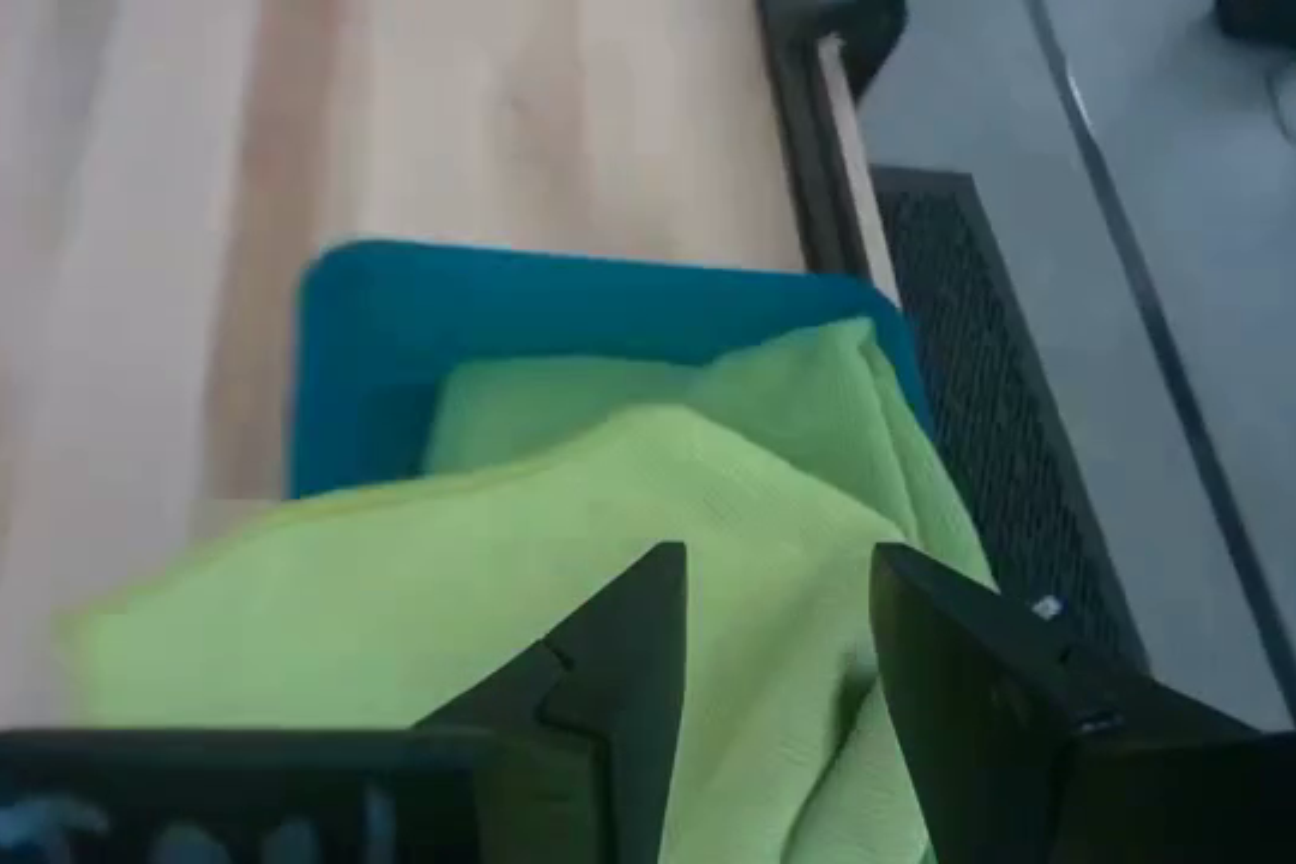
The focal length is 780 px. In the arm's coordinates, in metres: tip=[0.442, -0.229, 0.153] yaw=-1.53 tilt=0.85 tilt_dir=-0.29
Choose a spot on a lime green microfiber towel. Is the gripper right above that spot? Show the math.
Lime green microfiber towel: at (802, 392)
Spot straight below the gripper: (562, 691)
Offset right in the image: about 0.060 m
Offset up in the image: about 0.089 m
Image right, in the arm's axes = (cos(yaw), sin(yaw)) = (cos(-1.53), sin(-1.53)) = (0.041, -0.999)
Image up, in the arm's axes = (-sin(yaw), cos(yaw)) = (0.999, 0.041)
Move = offset right * image right + offset up * image up = 0.060 * (0.041, -0.999) + 0.089 * (0.999, 0.041) = (0.091, -0.056) m
Goal = tip + move = (0.442, -0.229) + (0.091, -0.056) = (0.533, -0.285) m
Distance to move = sqrt(0.091^2 + (-0.056)^2) = 0.107 m
Lined up (within 0.02 m)? 0.107 >= 0.02, so no
